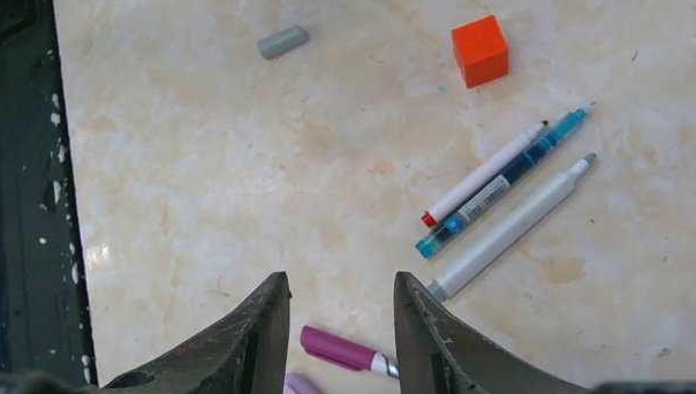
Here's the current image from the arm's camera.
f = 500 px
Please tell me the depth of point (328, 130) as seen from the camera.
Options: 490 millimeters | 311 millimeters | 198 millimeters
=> 311 millimeters
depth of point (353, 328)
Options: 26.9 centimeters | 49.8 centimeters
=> 26.9 centimeters
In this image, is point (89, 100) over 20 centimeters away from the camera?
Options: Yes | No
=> Yes
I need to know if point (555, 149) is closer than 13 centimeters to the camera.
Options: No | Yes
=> No
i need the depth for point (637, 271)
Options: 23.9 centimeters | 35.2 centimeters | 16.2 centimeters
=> 23.9 centimeters
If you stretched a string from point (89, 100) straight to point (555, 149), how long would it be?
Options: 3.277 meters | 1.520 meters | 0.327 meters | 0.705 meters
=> 0.327 meters
